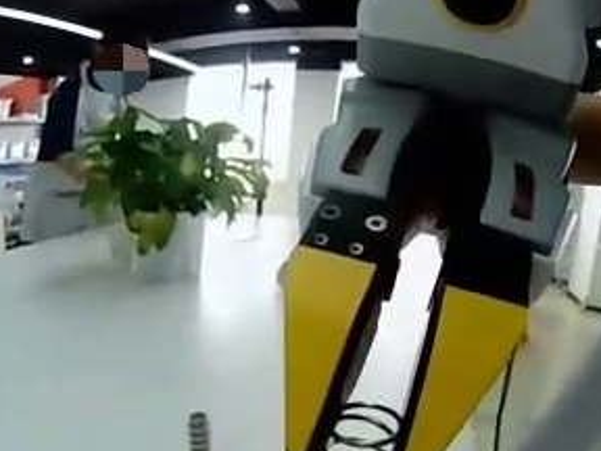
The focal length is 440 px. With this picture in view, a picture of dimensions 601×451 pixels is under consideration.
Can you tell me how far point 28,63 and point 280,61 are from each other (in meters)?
3.108

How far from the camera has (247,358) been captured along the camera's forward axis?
1.571 feet

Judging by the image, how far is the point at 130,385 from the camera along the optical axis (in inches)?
15.41

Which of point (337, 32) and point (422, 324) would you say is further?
point (337, 32)

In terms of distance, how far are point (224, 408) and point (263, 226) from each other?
4.439ft

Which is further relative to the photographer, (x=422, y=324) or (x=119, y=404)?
(x=422, y=324)

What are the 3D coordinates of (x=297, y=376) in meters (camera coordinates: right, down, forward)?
(-0.001, 0.030, 0.084)

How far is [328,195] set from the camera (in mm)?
120

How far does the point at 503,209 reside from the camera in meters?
0.111

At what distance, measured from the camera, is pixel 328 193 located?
0.399 feet

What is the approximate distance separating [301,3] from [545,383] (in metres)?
4.386

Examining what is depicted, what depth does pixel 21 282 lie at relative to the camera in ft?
2.518

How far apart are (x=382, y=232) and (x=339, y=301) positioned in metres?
0.025

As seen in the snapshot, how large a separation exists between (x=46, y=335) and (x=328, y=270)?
1.802 feet

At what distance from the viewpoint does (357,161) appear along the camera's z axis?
128 mm

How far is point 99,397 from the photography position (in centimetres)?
36.2

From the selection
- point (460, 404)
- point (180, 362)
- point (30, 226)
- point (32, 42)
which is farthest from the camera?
point (32, 42)

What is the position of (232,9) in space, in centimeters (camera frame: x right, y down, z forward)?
(-81.0, -257.8, 471.3)

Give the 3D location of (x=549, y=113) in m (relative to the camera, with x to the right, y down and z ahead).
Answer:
(0.084, -0.044, 0.134)

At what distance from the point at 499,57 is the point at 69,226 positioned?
1.564 m

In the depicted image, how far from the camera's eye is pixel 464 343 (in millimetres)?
84

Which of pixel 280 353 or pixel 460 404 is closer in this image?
pixel 460 404

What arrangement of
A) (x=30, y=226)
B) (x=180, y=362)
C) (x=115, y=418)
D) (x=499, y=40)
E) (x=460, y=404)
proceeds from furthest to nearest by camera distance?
1. (x=30, y=226)
2. (x=180, y=362)
3. (x=115, y=418)
4. (x=499, y=40)
5. (x=460, y=404)
